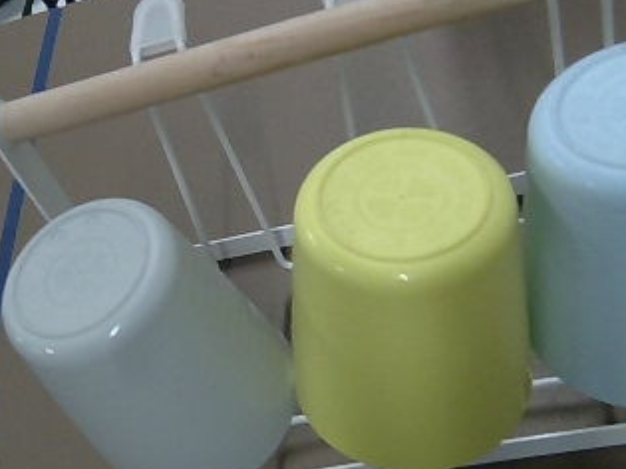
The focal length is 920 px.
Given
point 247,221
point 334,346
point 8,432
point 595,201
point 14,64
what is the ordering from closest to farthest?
point 595,201
point 334,346
point 8,432
point 247,221
point 14,64

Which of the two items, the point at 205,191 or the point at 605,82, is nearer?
the point at 605,82

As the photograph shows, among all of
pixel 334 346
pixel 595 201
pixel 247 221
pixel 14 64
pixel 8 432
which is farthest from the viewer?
pixel 14 64

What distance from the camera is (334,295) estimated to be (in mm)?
244

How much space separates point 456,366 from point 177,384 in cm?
7.7

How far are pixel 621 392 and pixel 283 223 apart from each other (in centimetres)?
21.4

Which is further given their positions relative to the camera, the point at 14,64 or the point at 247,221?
the point at 14,64

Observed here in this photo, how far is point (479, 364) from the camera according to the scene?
0.259 meters

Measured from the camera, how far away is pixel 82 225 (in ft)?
0.875

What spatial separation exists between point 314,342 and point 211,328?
0.030m

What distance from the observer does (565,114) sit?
0.248m

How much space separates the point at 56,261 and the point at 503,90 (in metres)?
0.284

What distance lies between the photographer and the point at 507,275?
0.818ft

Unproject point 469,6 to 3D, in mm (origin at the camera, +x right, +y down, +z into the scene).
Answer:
(43, -63, 267)

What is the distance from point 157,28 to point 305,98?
0.194 meters

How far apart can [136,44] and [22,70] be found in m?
0.310

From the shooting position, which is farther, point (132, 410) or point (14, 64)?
point (14, 64)

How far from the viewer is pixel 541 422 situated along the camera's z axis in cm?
36.3

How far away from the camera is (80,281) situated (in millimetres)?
253

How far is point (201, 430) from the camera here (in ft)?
0.881

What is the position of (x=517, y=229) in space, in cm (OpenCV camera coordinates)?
(5.3, -0.1, 24.9)

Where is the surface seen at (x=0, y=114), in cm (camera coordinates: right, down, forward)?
(-9.9, -3.9, 28.8)

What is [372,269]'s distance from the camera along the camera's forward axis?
235mm
